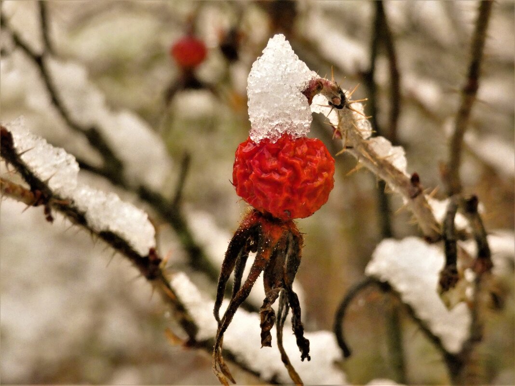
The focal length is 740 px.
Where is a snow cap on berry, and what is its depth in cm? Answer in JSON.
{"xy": [278, 92], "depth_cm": 13.7}
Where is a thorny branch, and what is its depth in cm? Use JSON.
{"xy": [388, 175], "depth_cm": 16.3}
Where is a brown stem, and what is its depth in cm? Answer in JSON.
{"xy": [450, 248], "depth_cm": 16.9}
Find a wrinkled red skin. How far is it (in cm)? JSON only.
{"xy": [284, 175], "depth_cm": 13.9}
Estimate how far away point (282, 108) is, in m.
0.137
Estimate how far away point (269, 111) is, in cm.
13.7
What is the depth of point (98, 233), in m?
0.162
